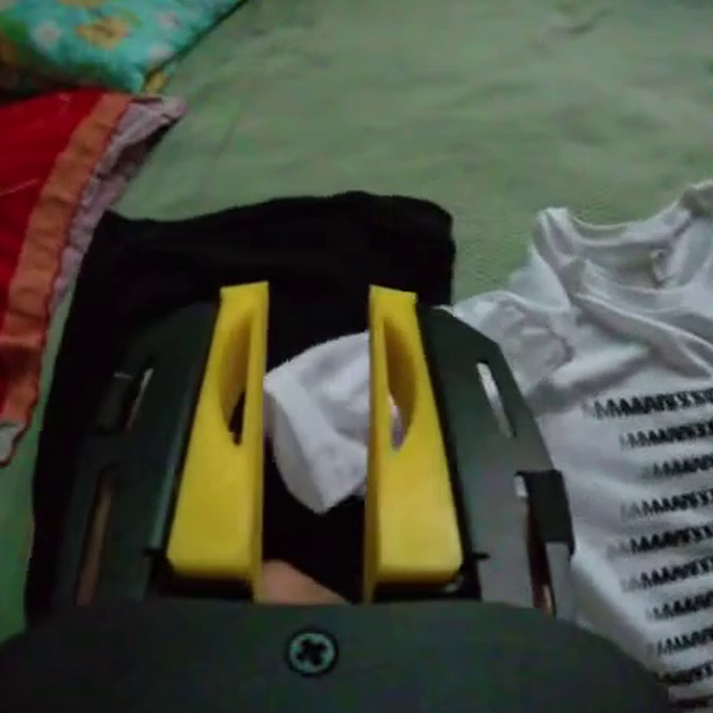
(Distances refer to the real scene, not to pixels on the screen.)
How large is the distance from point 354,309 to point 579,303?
0.198 m

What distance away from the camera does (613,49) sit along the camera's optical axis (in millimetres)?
563

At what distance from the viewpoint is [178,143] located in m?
0.556

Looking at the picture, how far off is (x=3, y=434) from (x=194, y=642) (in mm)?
472

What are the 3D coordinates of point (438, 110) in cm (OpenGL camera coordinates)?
(10.8, 30.7, -50.6)

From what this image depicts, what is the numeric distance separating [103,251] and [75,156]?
29.2 cm

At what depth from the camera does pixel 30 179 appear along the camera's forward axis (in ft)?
1.419

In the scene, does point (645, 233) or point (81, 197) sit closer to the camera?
point (645, 233)

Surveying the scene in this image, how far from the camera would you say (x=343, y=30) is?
65.5cm

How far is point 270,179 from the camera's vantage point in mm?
490

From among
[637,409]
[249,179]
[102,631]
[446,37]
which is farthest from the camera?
[446,37]

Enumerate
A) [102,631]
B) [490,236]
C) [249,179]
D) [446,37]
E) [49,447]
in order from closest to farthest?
[102,631]
[49,447]
[490,236]
[249,179]
[446,37]

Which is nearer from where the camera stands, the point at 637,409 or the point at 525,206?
the point at 637,409

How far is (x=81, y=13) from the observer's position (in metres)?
0.526

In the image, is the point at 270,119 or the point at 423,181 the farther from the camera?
the point at 270,119

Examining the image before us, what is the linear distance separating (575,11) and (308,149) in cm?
64.8

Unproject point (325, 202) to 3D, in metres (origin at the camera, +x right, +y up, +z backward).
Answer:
(-0.023, 0.117, -0.324)

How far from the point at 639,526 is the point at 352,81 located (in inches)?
24.86

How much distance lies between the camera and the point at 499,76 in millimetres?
533

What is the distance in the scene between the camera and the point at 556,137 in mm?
463

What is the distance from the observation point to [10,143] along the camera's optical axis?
436 mm

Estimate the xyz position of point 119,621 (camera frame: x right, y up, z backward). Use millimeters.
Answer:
(-30, -36, -49)

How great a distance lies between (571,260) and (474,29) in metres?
0.532
